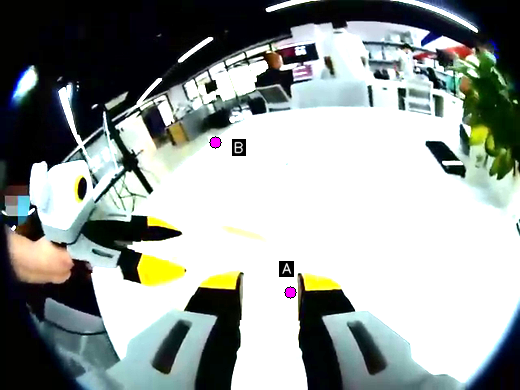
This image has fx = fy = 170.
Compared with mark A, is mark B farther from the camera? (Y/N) Y.
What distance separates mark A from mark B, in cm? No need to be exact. 76 cm.
